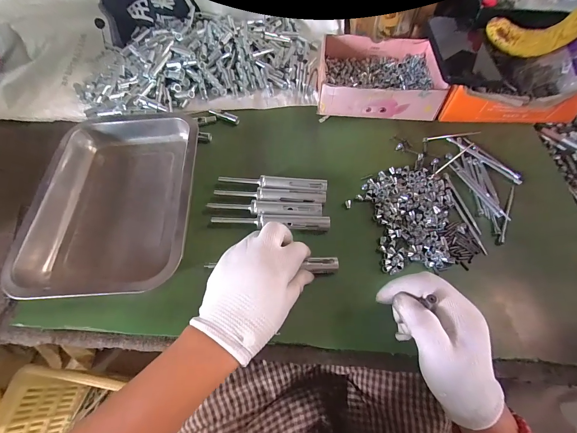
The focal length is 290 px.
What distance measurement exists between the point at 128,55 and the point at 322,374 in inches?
24.28

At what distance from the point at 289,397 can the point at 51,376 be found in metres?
0.576

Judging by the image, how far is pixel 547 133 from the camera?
42.6 cm

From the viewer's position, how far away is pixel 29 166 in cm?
43.8

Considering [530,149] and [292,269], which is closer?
[292,269]

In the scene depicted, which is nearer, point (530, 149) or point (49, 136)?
point (530, 149)

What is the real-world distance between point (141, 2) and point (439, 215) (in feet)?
2.101

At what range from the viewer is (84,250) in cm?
34.3

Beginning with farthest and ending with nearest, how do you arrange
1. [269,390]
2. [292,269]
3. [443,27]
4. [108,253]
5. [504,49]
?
1. [443,27]
2. [504,49]
3. [269,390]
4. [108,253]
5. [292,269]

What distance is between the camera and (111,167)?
0.410 meters

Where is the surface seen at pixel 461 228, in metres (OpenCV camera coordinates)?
(0.206, 0.014, 0.340)

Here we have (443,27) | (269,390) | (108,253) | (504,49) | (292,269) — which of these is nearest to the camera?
(292,269)

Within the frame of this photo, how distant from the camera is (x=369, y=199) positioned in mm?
368

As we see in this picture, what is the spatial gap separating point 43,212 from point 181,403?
295 millimetres

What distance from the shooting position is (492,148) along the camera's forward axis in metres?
0.431

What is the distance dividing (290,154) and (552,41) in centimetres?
41.3

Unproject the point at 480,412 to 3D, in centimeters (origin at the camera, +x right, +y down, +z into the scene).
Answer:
(14.4, 14.7, 21.5)

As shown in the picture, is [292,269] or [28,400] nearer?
[292,269]

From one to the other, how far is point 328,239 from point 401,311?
5.23 inches

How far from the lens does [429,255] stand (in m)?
0.326

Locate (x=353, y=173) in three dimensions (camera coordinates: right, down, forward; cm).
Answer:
(8.9, -5.9, 39.3)

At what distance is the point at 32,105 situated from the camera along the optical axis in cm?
47.5

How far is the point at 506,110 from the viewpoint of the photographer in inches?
15.51
